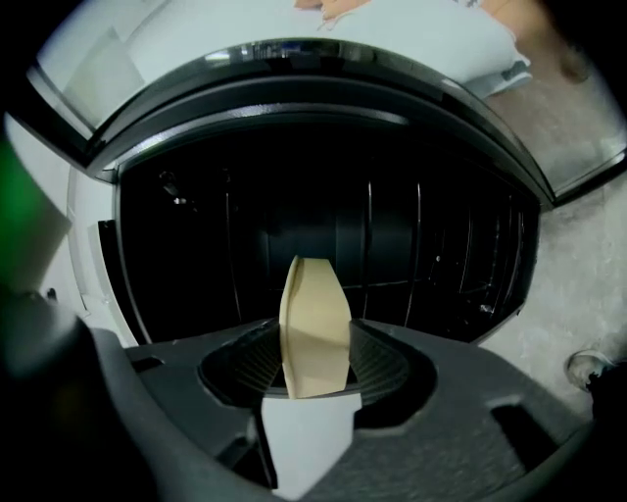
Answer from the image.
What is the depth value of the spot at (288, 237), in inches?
16in.
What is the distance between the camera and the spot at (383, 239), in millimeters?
403mm.
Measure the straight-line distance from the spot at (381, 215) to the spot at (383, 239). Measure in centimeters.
7cm.
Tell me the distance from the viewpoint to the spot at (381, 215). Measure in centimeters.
39cm.
